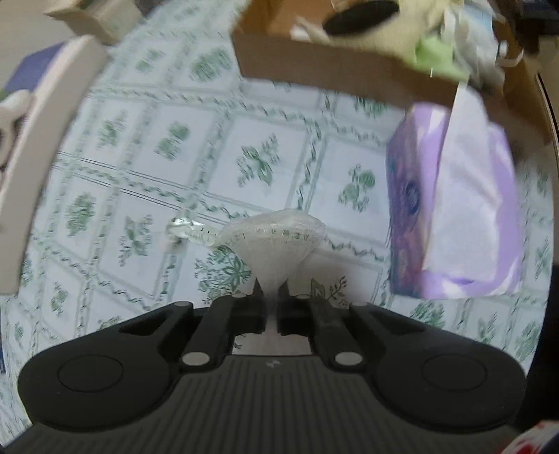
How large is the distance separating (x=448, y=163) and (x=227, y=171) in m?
0.167

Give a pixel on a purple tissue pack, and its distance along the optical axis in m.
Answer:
(454, 206), 0.127 m

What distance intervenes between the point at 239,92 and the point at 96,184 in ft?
0.562

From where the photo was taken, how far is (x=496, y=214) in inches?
4.75

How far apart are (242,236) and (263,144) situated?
4.32 inches

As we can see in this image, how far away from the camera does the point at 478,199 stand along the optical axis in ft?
0.402

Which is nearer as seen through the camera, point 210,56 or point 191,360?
point 191,360

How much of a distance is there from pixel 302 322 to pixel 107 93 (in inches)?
12.68

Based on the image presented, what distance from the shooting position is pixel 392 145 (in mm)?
195

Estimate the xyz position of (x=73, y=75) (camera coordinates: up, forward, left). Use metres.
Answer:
(0.180, 0.210, 0.245)

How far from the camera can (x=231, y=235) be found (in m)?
0.137

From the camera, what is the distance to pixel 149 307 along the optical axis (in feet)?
0.643

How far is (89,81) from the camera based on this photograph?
0.237 meters

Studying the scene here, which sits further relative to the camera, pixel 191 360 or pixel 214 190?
pixel 214 190

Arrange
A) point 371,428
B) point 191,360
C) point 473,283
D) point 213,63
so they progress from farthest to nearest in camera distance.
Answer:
point 213,63, point 473,283, point 191,360, point 371,428

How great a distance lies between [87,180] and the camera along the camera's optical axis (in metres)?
0.222

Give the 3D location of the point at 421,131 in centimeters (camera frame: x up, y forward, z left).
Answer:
(6.1, 14.7, -9.9)

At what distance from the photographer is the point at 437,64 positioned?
0.155 m

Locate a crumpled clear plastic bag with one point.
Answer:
(276, 234)
